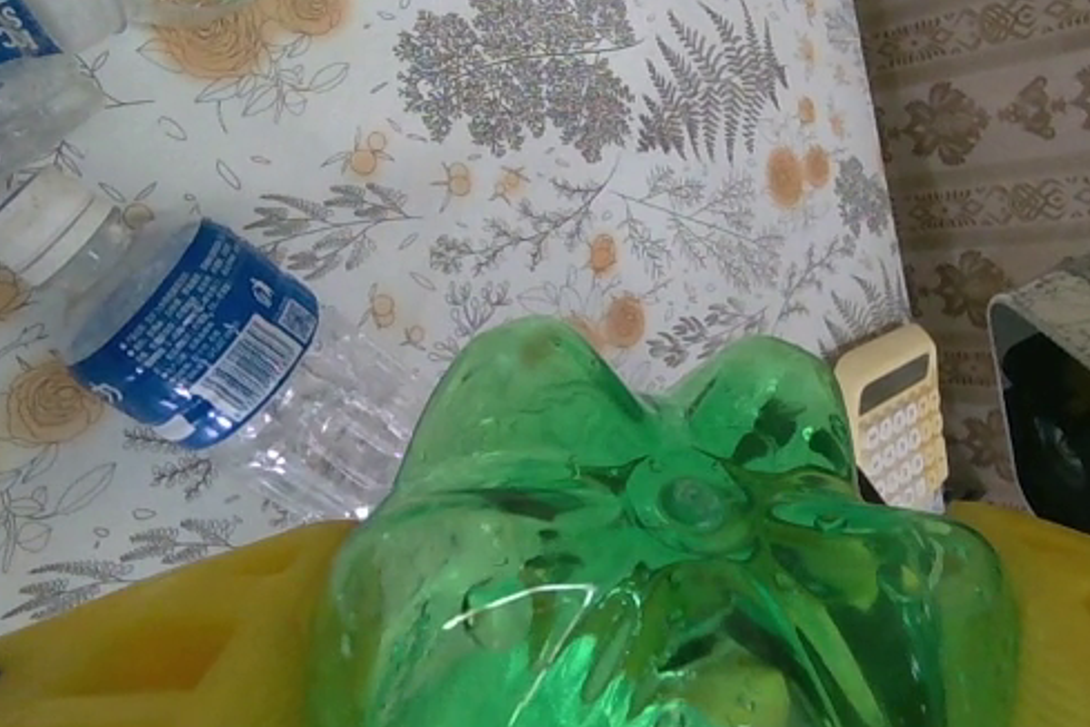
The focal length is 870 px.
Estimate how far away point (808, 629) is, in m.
0.065
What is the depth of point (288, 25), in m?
0.343
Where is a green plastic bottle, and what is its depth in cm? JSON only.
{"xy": [605, 583], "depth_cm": 6.5}
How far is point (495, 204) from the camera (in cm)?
40.9
